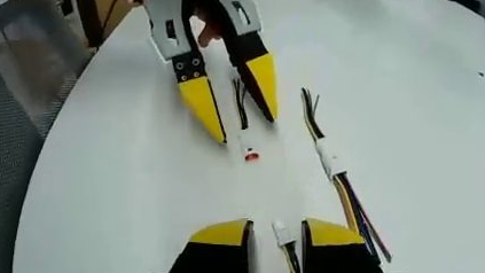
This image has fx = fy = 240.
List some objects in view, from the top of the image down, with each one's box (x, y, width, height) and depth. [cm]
wire connector cable: [232, 79, 27, 83], 18.1 cm
wire connector cable: [302, 87, 90, 176], 13.2 cm

